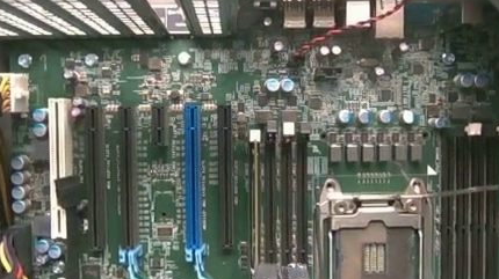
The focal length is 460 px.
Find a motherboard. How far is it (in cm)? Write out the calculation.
Location: (229, 156)
Edges: (13, 205), (478, 159)
Size in pixels = sqrt((478 - 13)**2 + (205 - 159)**2) = 467 px
Actual size ~ 29.7 cm
Distance = focal length * actual size / size in pixels = 460 * 29.7 / 467 = 29.3 cm
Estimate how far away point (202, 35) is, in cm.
28.6
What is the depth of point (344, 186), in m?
0.295
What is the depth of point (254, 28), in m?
0.291
